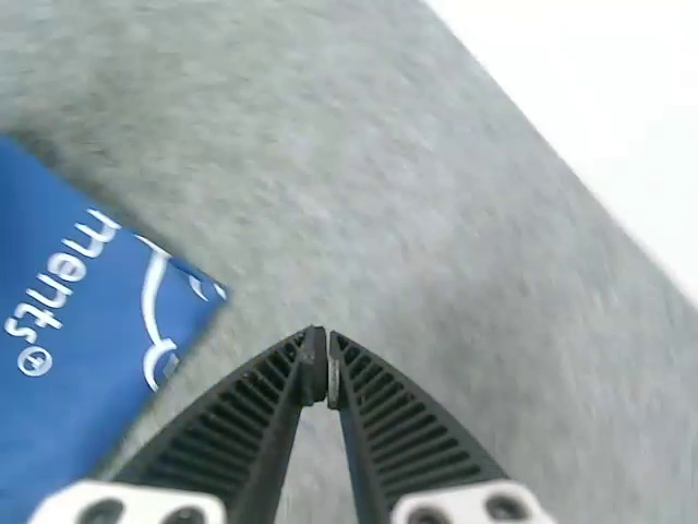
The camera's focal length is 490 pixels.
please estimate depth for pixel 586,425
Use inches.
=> 12.8
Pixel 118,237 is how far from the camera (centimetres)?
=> 24.9
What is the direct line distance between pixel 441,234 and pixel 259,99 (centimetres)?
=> 13.6
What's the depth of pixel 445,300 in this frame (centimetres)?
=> 30.6
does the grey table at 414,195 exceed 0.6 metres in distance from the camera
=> No
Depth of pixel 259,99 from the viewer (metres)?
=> 0.286
